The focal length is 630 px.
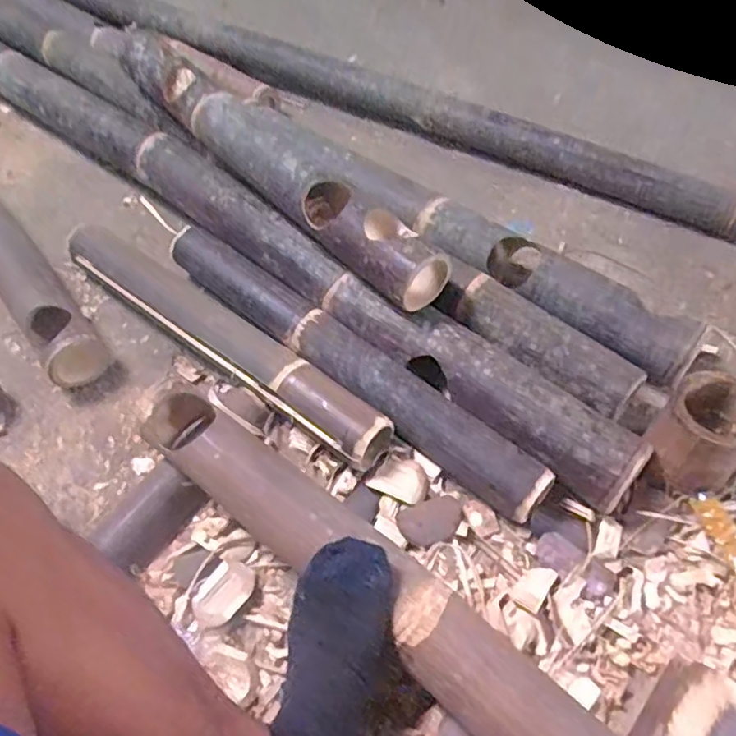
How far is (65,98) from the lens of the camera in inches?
40.70

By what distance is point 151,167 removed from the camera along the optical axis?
0.946 metres

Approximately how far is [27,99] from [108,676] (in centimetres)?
109.9

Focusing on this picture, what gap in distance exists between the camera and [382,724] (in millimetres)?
547

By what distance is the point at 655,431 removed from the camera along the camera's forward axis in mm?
628

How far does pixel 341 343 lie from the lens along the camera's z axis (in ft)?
2.414

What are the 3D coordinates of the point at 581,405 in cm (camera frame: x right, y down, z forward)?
(21.9, 3.8, 64.4)

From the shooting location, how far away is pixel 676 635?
0.588 metres

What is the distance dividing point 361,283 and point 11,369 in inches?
19.38

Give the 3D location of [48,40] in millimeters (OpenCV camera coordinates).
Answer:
(-554, -568, 1089)

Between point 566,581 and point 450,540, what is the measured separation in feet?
0.387

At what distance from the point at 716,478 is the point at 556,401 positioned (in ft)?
0.543

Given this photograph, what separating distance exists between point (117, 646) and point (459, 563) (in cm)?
35.8

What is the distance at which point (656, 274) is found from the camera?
2.772 ft

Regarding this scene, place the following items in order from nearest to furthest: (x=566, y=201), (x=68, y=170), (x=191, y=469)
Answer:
(x=191, y=469) → (x=566, y=201) → (x=68, y=170)

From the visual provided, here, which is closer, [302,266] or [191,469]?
[191,469]

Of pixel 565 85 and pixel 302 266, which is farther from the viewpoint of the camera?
pixel 565 85

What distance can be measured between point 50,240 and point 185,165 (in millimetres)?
232

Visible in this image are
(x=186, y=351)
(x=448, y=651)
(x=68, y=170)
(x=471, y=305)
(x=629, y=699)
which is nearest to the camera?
(x=448, y=651)

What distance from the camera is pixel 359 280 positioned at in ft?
2.482

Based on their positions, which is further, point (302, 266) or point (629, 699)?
point (302, 266)

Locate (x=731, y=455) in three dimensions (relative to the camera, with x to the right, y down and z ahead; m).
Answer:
(0.345, 0.083, 0.595)

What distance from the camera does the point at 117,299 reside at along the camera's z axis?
0.894 meters
